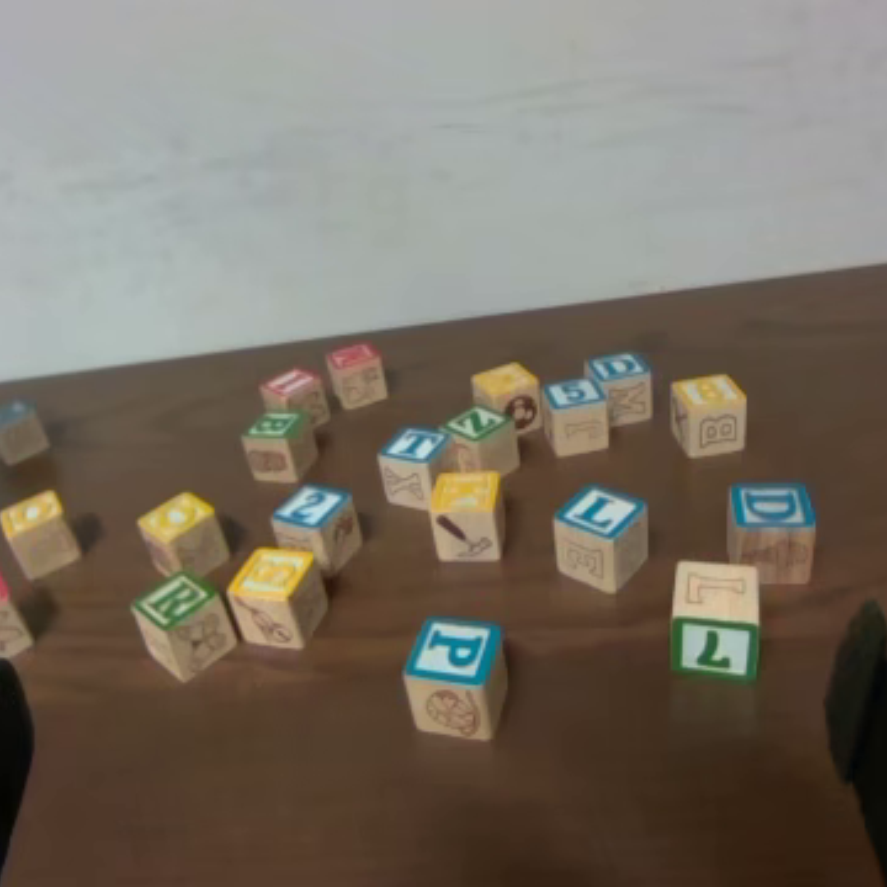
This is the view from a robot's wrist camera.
In this picture, how far from the camera is the green block at 713,644 in mm? No need to be exact. Leave out the unit.
=> 289
Give the along-axis distance from the fingertip plane to the green-faced cube at 181,614. In mm, please. No need to be exact. Leave out the unit.
=> 197
distance from fingertips to the yellow-topped cube at 466,496 in mm? No need to be exact. Leave out the unit.
=> 274
Which way, and how far, should the hand shift sideways to be centered on the green block at 713,644 in mm? No need to be exact. Leave out the unit. Count right as positive.
=> +104
